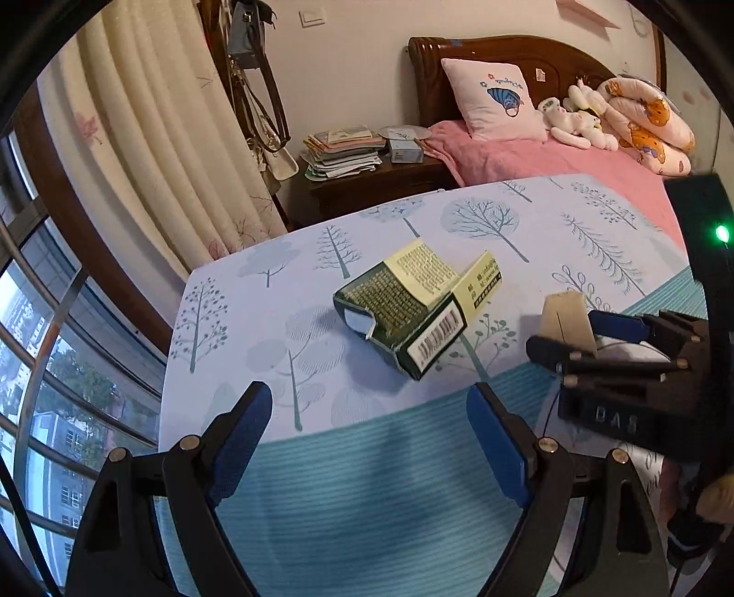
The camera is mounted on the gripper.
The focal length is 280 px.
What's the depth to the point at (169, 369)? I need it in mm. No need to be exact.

225

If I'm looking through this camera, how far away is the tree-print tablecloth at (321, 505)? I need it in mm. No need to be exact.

140

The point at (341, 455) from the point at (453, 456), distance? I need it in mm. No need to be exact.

69

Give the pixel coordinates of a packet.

(567, 317)

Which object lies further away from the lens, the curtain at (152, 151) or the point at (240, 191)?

point at (240, 191)

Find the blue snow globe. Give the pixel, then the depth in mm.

not visible

